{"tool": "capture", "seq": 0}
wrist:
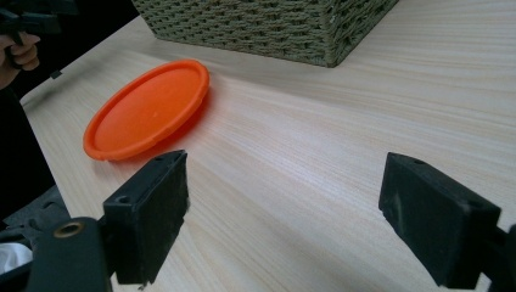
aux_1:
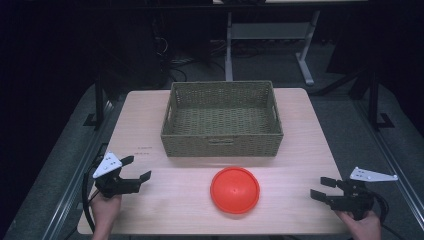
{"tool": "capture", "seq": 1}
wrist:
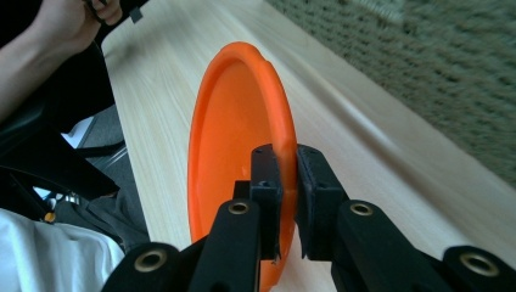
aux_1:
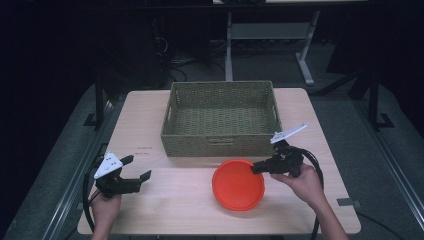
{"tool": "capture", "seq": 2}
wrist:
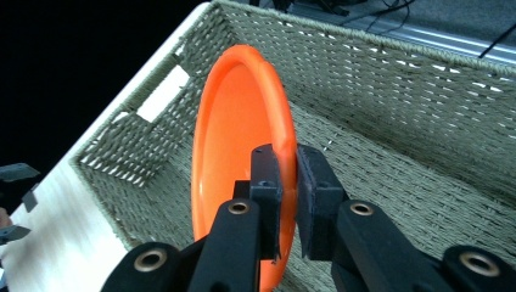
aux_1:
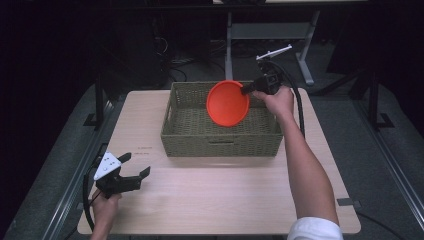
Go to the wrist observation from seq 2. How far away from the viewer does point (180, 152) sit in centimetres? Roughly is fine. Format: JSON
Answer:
{"value_cm": 39}
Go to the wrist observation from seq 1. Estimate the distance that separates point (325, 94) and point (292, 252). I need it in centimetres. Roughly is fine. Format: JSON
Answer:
{"value_cm": 14}
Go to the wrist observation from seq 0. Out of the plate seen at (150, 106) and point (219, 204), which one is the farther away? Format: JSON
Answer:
{"value": "plate seen at (150, 106)"}
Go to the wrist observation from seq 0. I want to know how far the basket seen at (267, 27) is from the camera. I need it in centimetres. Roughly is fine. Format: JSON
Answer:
{"value_cm": 26}
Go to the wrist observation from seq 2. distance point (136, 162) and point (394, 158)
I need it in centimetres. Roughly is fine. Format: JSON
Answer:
{"value_cm": 31}
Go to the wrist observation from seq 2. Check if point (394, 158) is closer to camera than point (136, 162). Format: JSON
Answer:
{"value": true}
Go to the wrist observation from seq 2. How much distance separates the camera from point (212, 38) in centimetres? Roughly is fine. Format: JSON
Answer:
{"value_cm": 34}
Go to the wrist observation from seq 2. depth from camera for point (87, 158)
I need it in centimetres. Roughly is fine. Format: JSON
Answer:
{"value_cm": 30}
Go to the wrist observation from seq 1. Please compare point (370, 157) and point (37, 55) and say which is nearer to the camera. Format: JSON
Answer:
{"value": "point (370, 157)"}
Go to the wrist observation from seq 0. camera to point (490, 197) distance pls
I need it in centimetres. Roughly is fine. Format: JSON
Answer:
{"value_cm": 13}
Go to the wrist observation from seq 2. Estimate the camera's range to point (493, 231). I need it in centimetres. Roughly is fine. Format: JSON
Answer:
{"value_cm": 22}
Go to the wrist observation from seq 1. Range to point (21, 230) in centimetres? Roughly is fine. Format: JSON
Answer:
{"value_cm": 32}
